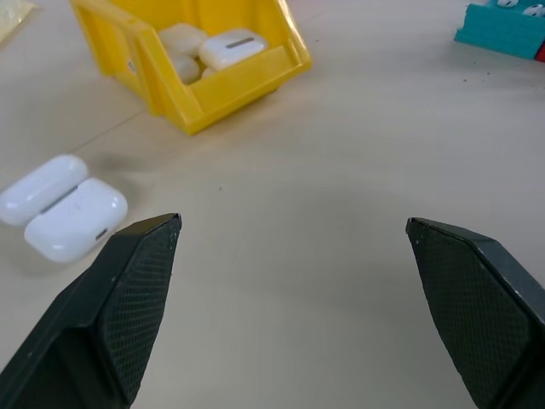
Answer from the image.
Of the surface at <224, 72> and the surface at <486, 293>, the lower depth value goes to the surface at <486, 293>.
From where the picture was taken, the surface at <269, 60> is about 27.3 cm away.
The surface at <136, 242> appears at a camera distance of 7.1 cm.
